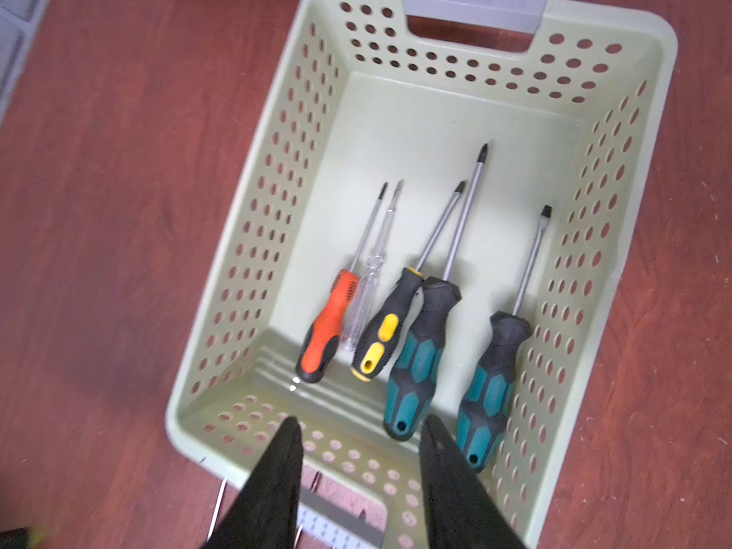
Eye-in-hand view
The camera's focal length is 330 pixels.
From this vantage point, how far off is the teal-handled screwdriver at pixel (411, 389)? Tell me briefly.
It's 22.4 cm away.
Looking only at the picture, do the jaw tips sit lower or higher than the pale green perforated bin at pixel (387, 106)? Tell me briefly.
The jaw tips are lower in the picture.
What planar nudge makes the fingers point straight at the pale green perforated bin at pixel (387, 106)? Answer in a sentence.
Move 1.4 cm to the right and 6.3 cm up to align with the pale green perforated bin.
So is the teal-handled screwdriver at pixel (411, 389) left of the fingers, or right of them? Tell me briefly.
Should be right.
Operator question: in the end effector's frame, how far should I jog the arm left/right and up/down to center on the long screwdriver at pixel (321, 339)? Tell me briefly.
Shift 3.6 cm to the left and 7.9 cm down.
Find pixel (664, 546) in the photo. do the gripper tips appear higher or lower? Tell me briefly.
The gripper tips are higher in the photo.
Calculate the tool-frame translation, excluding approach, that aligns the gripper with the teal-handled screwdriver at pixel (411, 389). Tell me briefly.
Move 2.7 cm to the right and 9.1 cm down.
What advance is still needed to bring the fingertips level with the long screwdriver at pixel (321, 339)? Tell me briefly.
About 13.1 cm.
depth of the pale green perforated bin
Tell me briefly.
I'd estimate 28.0 cm.
